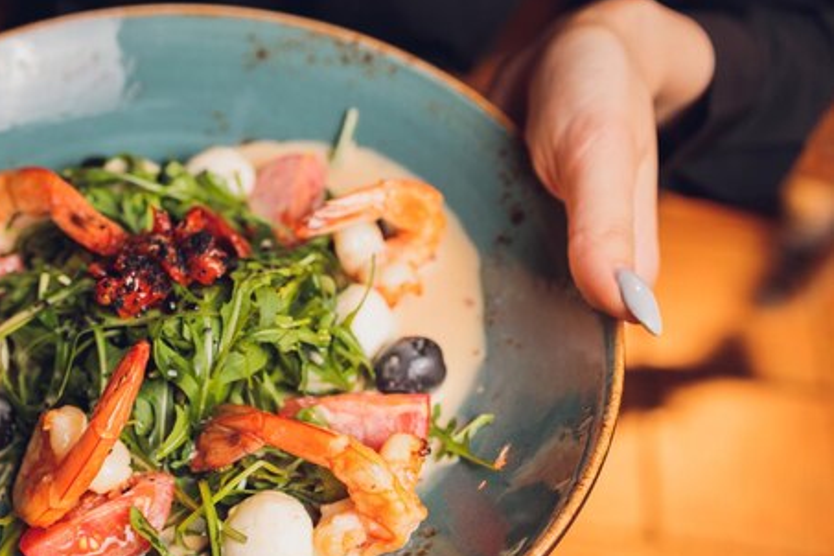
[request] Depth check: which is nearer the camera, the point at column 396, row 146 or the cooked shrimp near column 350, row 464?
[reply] The cooked shrimp near column 350, row 464
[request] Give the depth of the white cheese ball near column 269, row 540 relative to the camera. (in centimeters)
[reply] ~44.3 cm
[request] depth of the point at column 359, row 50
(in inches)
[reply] ~21.6 in
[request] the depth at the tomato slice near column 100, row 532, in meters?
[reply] ~0.452 m
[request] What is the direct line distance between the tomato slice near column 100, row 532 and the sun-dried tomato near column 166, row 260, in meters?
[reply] ~0.083 m
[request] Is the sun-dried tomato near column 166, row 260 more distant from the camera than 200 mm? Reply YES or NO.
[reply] YES
